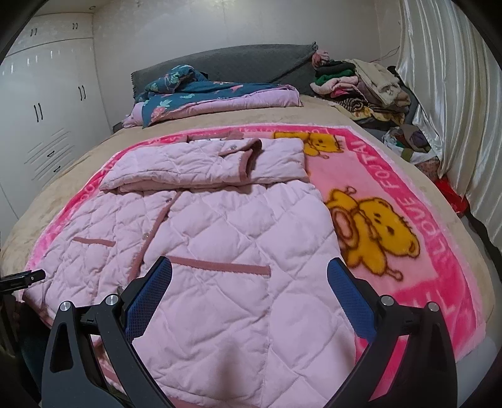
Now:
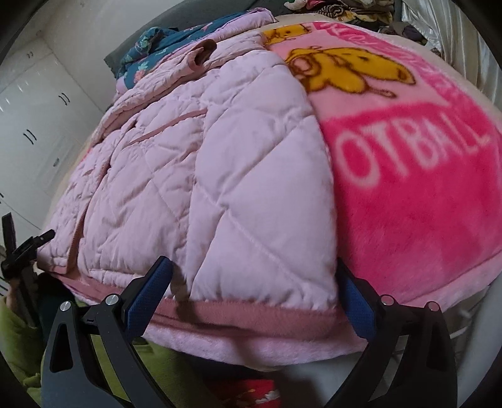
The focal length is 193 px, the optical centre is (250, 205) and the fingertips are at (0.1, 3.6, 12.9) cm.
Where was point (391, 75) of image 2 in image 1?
[405, 249]
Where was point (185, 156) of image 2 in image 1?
[257, 320]
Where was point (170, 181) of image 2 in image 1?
[249, 344]
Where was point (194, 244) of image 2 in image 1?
[273, 390]
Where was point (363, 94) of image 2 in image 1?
[382, 277]
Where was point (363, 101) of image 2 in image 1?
[381, 285]
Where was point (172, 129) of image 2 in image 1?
[237, 279]
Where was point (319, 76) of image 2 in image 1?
[356, 250]
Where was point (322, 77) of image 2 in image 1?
[358, 252]
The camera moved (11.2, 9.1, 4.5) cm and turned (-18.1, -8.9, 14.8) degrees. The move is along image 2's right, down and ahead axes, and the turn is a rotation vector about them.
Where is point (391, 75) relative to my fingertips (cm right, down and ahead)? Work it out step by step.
Same point in image 1: (405, 249)
Lens distortion: too large to triangulate
Depth ≈ 14.2 cm
Right of the camera ≈ 16.9 cm
Down from the camera ≈ -15.6 cm
Offset = (right, down, depth) − fingertips = (16.9, -15.6, 14.2) − (0.1, 3.6, 12.9) = (16.8, -19.2, 1.3) cm
If I closed now, would that point be between the fingertips? no
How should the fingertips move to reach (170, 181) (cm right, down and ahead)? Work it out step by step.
Same point in image 1: (249, 344)
Lens distortion: too large to triangulate
Depth ≈ 13.7 cm
Right of the camera ≈ -6.1 cm
Down from the camera ≈ -1.8 cm
Offset = (right, down, depth) − fingertips = (-6.1, -1.8, 13.7) − (0.1, 3.6, 12.9) = (-6.2, -5.4, 0.8) cm
If I closed now, would that point be between the fingertips? no
